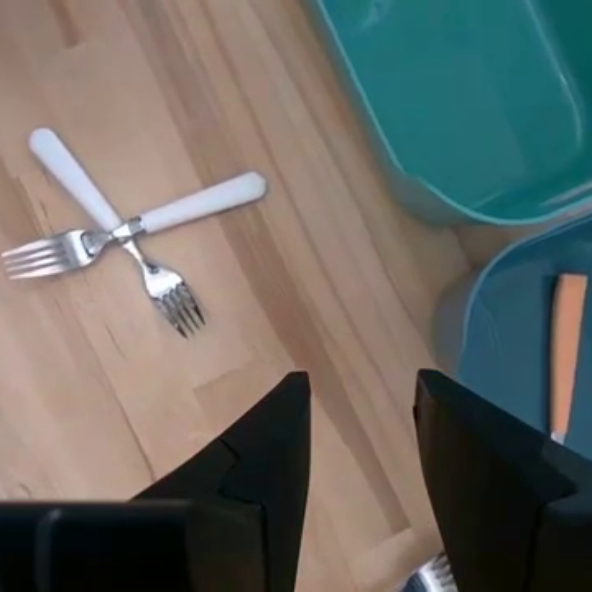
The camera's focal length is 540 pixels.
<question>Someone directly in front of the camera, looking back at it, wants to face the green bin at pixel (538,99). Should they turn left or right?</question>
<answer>left</answer>
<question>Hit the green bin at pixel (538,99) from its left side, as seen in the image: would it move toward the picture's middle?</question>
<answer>no</answer>
